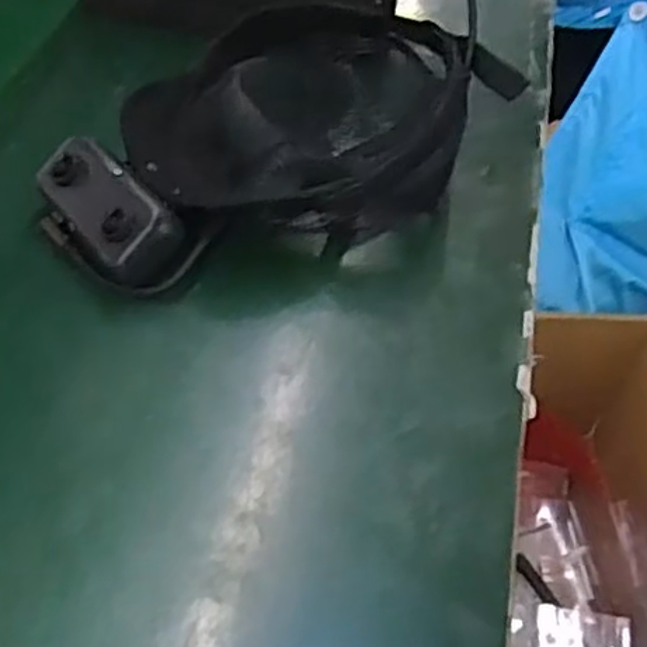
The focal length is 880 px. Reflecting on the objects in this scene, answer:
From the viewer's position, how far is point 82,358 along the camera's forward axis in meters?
0.472

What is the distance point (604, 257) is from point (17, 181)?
1.867 feet

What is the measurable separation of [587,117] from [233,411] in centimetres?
62.2

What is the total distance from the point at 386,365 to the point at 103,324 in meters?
0.161

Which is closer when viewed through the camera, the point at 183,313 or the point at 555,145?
the point at 183,313

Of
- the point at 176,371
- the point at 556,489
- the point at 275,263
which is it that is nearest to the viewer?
the point at 176,371

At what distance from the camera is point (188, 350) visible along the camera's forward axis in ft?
1.616

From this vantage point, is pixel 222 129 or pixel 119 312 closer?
pixel 119 312

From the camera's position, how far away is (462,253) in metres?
0.568

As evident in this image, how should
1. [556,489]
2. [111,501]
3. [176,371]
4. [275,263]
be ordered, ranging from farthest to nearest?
[556,489], [275,263], [176,371], [111,501]

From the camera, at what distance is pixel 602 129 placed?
3.004 ft

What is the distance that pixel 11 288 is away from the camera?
49.5 cm

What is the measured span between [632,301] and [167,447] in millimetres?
582

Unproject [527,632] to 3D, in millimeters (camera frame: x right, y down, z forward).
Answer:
(187, 284, 837)

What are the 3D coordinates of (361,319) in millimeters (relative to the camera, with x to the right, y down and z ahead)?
(22, -3, 520)

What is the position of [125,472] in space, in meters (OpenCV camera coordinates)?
(-0.098, 0.074, 0.433)

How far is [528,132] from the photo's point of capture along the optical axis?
2.176ft

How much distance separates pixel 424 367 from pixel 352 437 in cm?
6.2

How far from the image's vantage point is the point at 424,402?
48.2cm

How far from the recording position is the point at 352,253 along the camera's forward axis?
555 mm

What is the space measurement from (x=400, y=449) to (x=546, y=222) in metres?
0.501

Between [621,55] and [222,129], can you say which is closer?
[222,129]

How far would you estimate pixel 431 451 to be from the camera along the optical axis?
1.517ft
